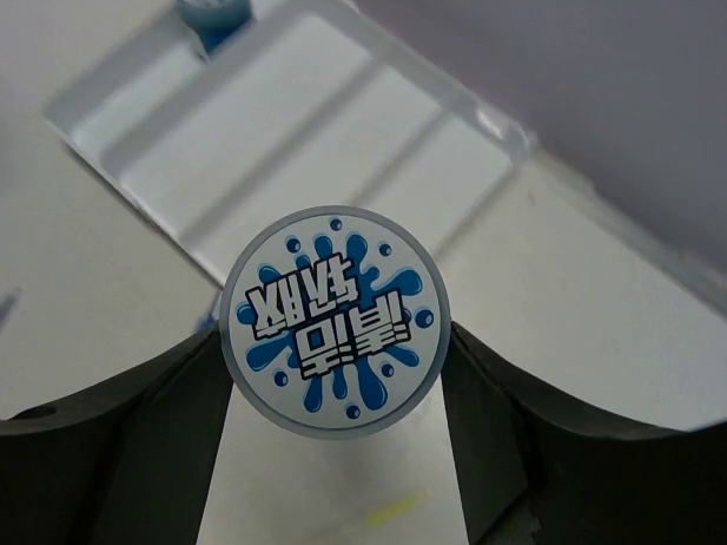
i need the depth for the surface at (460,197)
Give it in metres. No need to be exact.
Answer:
roughly 0.40 metres
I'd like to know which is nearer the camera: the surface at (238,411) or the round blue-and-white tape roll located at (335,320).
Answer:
the round blue-and-white tape roll located at (335,320)
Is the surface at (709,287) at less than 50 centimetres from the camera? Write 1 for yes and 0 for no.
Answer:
1
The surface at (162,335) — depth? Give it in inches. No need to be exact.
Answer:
roughly 14 inches
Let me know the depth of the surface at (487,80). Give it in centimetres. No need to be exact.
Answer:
roughly 42 centimetres
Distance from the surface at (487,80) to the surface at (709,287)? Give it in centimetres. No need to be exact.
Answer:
roughly 26 centimetres
